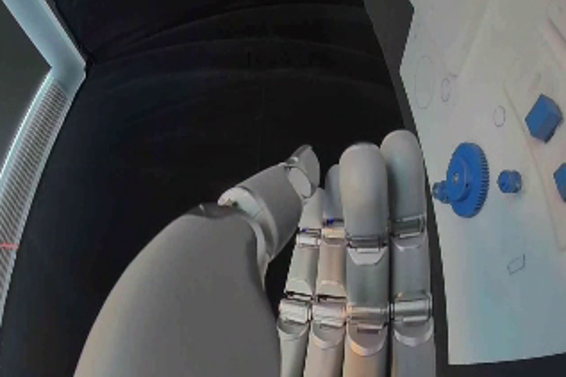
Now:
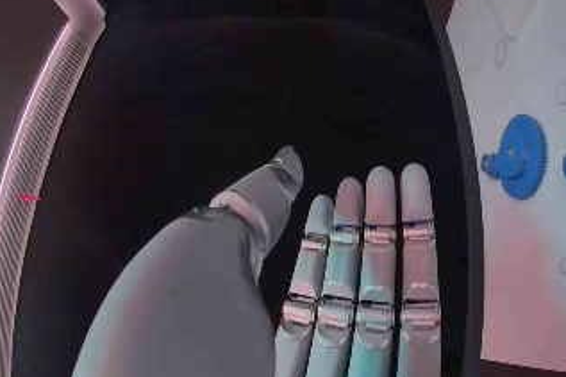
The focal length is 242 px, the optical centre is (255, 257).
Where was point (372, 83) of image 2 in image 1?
[336, 127]
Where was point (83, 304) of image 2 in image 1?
[64, 354]
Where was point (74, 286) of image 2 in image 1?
[54, 336]
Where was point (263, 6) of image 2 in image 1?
[234, 60]
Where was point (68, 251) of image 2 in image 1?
[49, 300]
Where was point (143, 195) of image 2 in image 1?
[123, 245]
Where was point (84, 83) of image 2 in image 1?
[64, 132]
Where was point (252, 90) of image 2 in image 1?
[225, 141]
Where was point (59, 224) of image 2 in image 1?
[39, 273]
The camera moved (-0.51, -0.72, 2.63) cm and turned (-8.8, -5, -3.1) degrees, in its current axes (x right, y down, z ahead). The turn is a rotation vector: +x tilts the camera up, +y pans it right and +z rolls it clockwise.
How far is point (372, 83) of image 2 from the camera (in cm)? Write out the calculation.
In image 1: (336, 127)
Lens distortion: too large to triangulate
Depth ≈ 56.7 cm
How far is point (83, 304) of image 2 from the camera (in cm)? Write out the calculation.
In image 1: (64, 354)
Lens distortion: too large to triangulate
Depth ≈ 74.5 cm
